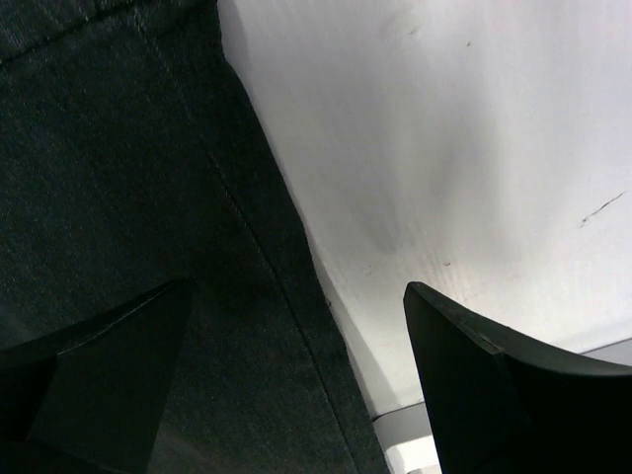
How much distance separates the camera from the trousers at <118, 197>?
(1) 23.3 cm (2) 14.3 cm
(2)

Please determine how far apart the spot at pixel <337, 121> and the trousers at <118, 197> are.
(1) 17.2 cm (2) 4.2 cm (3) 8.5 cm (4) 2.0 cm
(3)

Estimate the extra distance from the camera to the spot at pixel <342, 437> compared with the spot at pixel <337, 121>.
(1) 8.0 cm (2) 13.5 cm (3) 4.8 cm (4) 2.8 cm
(1)

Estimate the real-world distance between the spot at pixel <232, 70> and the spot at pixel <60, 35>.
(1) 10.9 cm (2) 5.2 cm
(2)

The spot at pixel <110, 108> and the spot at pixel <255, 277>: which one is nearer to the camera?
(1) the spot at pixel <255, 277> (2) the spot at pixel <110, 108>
(2)

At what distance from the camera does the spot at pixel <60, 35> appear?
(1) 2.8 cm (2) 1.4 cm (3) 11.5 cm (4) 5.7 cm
(3)

